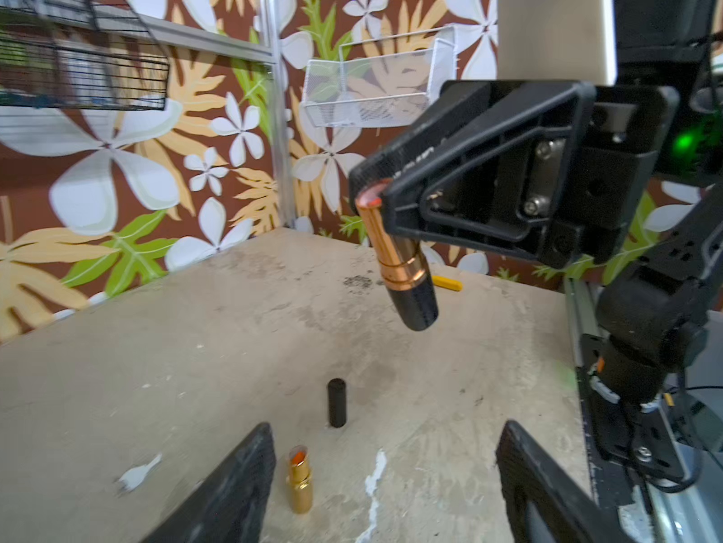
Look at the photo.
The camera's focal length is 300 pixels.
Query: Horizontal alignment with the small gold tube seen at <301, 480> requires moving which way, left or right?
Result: Left.
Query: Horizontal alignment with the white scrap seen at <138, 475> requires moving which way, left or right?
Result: Left.
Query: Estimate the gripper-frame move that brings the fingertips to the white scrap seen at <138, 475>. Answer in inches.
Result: 8.9 in left; 7.5 in down; 4.0 in forward.
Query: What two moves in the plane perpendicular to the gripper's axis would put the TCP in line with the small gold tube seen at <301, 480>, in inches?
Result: 2.8 in left; 6.3 in down.
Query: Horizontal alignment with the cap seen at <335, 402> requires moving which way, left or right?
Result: Left.
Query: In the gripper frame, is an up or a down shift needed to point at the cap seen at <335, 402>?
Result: Down.
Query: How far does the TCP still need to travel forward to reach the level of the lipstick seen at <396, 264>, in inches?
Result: ~1.7 in.
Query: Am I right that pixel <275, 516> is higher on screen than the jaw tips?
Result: No.
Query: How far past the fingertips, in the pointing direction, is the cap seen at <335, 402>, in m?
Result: ~0.156 m.
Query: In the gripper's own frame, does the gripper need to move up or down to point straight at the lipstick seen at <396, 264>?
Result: Up.
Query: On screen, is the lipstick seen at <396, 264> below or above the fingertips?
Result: Above.
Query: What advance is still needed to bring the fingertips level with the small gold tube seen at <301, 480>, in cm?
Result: ~7.9 cm.
